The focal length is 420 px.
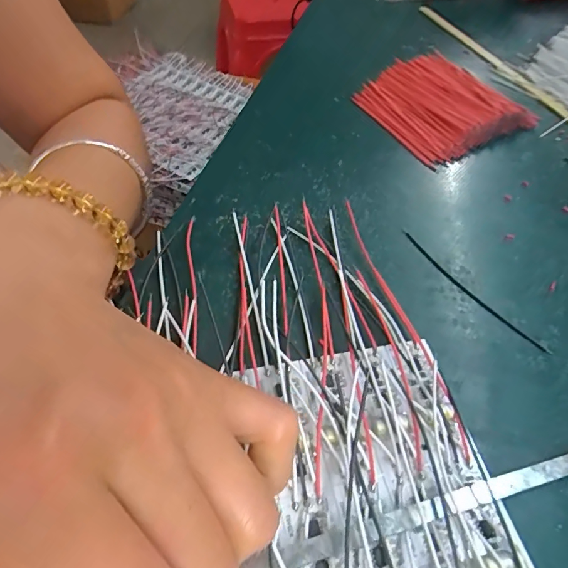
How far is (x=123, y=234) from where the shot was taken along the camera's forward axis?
175 mm

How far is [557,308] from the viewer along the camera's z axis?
0.19 meters

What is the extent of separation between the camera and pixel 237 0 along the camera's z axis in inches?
33.93

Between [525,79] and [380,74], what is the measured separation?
106mm

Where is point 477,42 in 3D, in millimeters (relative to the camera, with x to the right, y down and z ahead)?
(160, -199, 347)

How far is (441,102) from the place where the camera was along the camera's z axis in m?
0.27

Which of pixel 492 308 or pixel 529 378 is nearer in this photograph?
pixel 529 378

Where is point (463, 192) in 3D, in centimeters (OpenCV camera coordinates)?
(10.0, -5.1, 23.4)

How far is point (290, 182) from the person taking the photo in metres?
0.23

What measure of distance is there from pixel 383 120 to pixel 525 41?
16.1 centimetres

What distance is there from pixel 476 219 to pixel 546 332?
0.07 metres

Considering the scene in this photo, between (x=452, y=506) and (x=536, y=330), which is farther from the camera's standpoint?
(x=536, y=330)

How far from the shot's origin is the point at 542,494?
0.453 feet

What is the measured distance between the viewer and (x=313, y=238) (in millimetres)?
204

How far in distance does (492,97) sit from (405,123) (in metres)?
0.06

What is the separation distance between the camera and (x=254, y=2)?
2.838 ft

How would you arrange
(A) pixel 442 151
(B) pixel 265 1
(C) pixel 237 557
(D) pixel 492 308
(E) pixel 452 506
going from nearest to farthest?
(C) pixel 237 557
(E) pixel 452 506
(D) pixel 492 308
(A) pixel 442 151
(B) pixel 265 1

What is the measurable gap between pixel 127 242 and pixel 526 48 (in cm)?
33.5

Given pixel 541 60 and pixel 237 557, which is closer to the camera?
pixel 237 557

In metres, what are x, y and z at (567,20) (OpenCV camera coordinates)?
(0.212, -0.197, 0.314)

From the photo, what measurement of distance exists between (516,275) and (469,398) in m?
0.07

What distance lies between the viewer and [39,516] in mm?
73

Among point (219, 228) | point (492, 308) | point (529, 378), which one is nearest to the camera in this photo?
point (529, 378)
